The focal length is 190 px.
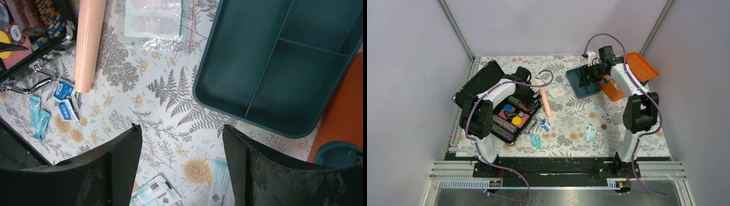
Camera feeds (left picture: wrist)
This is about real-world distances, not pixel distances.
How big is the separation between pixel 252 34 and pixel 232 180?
194 millimetres

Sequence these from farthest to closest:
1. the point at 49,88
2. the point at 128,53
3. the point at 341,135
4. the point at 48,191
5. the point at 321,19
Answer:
the point at 49,88 > the point at 128,53 > the point at 321,19 > the point at 341,135 > the point at 48,191

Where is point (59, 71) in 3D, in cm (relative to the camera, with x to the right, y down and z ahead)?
(-23.8, -6.5, 35.2)

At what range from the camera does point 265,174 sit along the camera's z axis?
0.07m

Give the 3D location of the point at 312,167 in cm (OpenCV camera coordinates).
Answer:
(4.6, 2.2, 6.5)

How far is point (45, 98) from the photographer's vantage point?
378 mm

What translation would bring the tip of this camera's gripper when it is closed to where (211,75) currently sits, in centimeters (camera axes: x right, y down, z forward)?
(4.1, -6.1, 11.8)

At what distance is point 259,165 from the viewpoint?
7.6cm

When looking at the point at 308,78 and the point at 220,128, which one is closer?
the point at 308,78

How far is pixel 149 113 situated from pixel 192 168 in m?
0.12

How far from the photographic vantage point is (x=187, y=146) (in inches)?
12.04

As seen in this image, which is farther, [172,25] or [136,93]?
[136,93]

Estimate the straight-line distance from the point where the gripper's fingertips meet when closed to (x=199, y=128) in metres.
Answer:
0.15

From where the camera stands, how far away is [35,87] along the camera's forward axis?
36.4cm

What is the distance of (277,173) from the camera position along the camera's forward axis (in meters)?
0.06

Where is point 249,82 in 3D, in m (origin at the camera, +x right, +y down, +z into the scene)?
(0.091, -0.031, 0.254)

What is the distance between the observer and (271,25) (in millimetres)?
231

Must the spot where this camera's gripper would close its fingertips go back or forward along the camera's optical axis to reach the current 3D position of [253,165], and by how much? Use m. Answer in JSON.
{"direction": "back", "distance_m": 0.066}

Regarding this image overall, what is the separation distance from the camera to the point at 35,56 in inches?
12.14

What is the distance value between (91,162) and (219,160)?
0.808ft

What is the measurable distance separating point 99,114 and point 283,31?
0.32 meters

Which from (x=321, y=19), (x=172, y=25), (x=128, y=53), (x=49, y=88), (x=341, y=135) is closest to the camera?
(x=341, y=135)

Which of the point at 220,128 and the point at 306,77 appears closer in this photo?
the point at 306,77

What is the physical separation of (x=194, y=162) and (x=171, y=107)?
9.9 centimetres

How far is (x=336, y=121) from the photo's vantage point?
201mm

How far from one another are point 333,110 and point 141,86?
264 millimetres

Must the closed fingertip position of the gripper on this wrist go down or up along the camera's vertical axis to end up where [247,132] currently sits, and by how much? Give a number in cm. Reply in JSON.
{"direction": "down", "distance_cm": 2.2}
